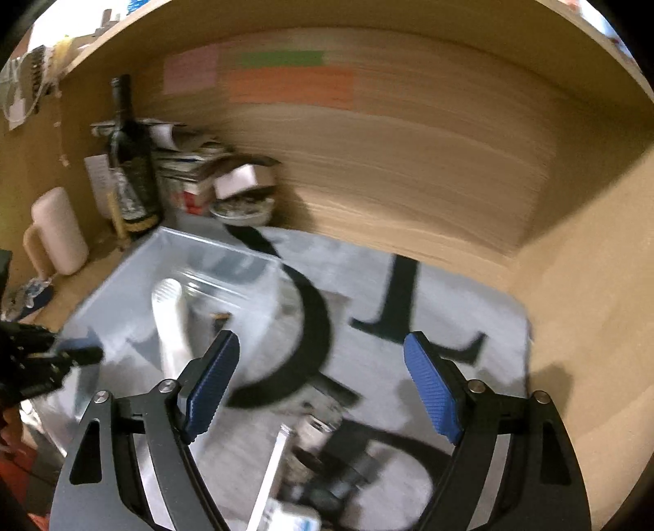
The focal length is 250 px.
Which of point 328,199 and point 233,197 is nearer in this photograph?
point 233,197

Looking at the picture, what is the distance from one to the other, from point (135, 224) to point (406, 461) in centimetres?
45.4

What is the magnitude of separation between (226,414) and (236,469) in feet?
0.175

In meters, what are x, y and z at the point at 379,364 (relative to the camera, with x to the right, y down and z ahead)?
(0.061, 0.097, 0.243)

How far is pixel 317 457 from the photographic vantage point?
0.169m

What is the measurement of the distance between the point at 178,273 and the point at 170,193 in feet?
0.513

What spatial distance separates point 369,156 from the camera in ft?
1.118

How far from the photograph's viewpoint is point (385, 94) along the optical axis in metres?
0.274

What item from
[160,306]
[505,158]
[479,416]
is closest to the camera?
[479,416]

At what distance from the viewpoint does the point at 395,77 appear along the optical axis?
0.253 meters

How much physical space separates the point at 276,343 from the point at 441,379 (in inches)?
7.96

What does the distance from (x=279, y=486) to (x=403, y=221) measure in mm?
386

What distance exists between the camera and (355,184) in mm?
375

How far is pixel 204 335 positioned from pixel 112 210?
326mm

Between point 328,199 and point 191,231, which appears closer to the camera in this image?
point 191,231

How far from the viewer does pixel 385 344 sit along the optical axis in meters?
0.262

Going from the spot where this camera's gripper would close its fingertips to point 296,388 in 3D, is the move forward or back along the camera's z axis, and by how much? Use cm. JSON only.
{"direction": "forward", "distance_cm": 8.9}

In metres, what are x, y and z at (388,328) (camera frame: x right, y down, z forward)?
(0.078, 0.066, 0.279)

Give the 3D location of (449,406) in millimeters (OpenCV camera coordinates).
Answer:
(41, 44, 65)

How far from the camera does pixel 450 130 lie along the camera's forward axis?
27.4 cm

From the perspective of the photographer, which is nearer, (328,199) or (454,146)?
(454,146)

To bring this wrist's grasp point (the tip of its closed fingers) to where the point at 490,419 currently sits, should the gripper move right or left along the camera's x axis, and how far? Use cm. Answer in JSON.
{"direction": "right", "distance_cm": 4.9}

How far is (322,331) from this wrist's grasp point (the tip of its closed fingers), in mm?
144

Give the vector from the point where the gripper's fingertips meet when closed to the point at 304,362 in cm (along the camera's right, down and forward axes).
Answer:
(-1.7, 5.5, 11.1)

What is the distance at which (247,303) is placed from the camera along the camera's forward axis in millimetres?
280

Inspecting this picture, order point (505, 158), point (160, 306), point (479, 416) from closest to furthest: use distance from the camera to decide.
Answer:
point (479, 416) < point (160, 306) < point (505, 158)

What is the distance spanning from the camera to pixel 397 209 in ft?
1.240
